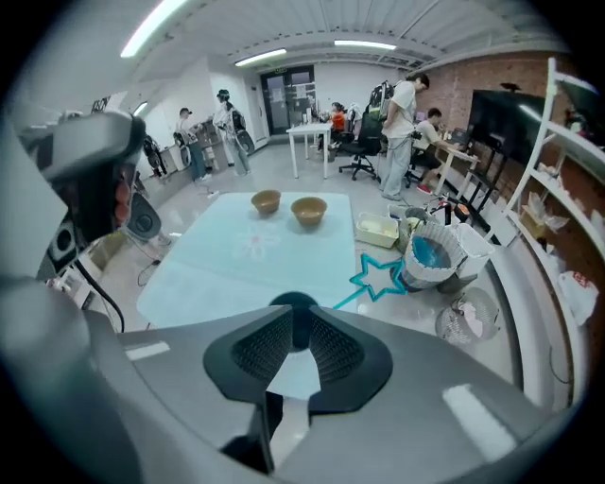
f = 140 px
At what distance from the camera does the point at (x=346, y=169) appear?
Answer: Maybe 247.4 centimeters.
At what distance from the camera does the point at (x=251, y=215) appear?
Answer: Maybe 54.4 centimeters.
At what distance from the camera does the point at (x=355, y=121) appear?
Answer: Maybe 258.8 centimeters.
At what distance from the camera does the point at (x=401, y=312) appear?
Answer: Maybe 82.1 centimeters.
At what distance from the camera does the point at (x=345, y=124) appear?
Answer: Maybe 263.1 centimeters.
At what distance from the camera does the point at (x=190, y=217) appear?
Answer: Maybe 200.0 centimeters.
